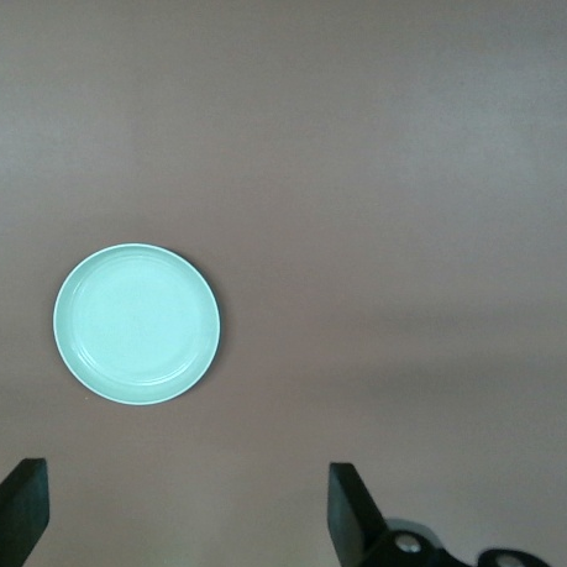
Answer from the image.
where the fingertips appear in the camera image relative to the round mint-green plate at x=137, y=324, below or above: below
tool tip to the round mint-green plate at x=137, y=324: 43.8 cm
